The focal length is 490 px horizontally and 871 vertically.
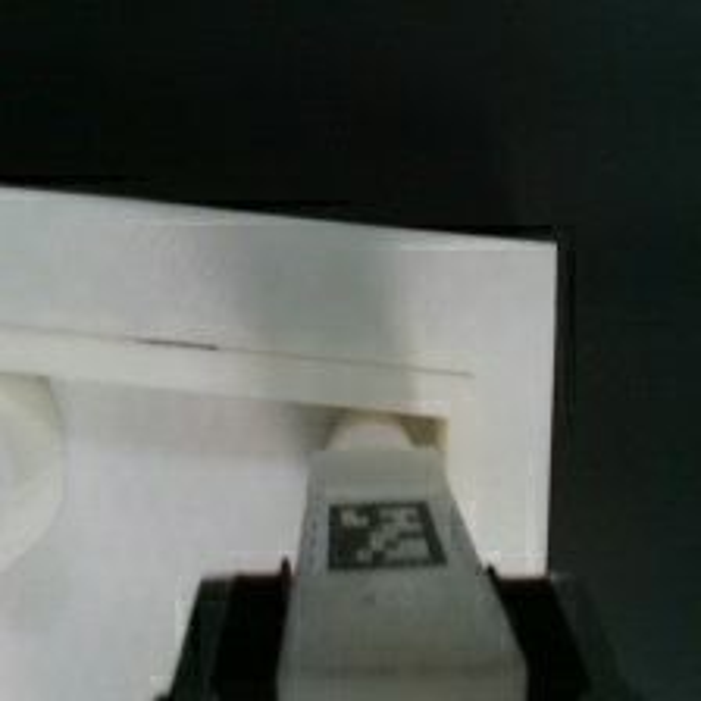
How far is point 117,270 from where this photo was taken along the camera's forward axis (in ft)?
0.417

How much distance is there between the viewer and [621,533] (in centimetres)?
15.5

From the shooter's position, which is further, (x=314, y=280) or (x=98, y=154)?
(x=98, y=154)

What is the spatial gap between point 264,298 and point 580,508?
104 millimetres

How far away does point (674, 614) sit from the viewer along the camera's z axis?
0.509ft

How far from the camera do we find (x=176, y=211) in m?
0.126

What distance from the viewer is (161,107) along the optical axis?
0.153 metres

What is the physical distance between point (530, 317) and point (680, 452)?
0.067 meters

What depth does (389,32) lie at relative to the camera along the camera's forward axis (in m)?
0.151

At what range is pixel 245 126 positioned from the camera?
6.02 inches

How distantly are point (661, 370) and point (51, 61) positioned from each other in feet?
0.642

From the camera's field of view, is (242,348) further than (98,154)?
No

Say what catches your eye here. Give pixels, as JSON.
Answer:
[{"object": "leg", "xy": [383, 527]}]

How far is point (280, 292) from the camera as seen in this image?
0.126 m

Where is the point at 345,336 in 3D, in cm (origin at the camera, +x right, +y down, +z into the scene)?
(-0.3, -0.1, 12.7)

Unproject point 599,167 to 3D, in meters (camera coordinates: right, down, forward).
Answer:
(0.074, -0.030, 0.150)

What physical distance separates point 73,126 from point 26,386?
0.153ft
